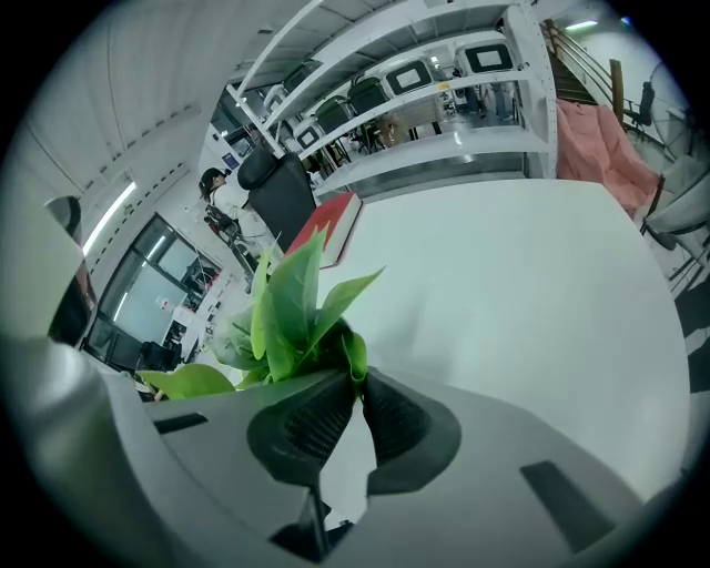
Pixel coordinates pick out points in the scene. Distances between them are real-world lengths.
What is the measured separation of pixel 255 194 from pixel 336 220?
78.1 centimetres

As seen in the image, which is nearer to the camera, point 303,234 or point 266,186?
point 303,234

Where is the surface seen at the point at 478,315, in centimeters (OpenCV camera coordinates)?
(14.5, 3.6, 17.4)

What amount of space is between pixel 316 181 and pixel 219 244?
2.936m

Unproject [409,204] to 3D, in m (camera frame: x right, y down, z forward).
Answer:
(0.125, -0.195, 0.371)

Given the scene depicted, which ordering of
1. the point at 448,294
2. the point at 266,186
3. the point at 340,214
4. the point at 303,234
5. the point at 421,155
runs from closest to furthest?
the point at 448,294 → the point at 340,214 → the point at 303,234 → the point at 266,186 → the point at 421,155

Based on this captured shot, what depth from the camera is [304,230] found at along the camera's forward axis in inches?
19.12

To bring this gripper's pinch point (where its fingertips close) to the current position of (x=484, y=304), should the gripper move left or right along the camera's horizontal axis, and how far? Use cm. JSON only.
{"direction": "right", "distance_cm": 16.2}

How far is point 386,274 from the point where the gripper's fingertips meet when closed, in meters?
0.199

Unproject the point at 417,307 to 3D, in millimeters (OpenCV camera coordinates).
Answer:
(82, 31, 222)

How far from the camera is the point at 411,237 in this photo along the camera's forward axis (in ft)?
0.999

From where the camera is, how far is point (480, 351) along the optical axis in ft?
0.499

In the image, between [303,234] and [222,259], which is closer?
[303,234]

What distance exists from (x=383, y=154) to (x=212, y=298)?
3901mm

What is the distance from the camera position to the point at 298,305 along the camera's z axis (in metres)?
0.115

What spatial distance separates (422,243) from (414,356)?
19.3cm

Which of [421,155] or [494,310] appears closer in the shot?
[494,310]

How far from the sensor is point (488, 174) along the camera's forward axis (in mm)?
1197

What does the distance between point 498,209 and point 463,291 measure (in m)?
0.191

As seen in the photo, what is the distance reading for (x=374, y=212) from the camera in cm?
42.5

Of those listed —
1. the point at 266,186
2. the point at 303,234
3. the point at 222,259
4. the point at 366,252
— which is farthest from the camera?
the point at 222,259

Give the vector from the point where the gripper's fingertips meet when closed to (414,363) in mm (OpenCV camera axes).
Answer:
(73, 39, 75)

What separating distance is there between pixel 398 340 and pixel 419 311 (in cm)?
4.8

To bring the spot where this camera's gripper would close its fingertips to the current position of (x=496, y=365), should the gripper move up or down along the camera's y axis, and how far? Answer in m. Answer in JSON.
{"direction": "down", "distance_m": 0.031}

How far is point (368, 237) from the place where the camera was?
0.370 m

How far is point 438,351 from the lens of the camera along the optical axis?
17.6 cm

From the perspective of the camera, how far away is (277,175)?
0.685m
